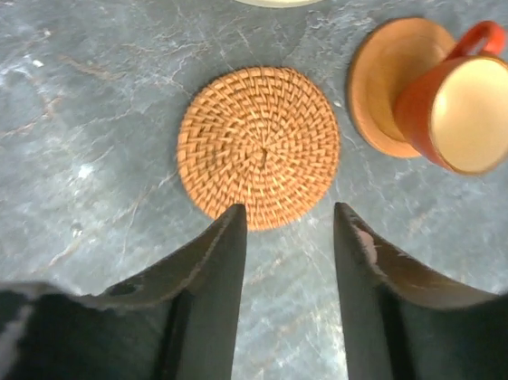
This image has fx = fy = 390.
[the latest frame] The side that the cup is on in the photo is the right.
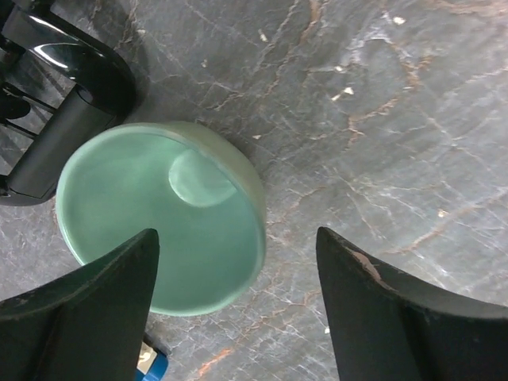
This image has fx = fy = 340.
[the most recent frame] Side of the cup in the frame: left.
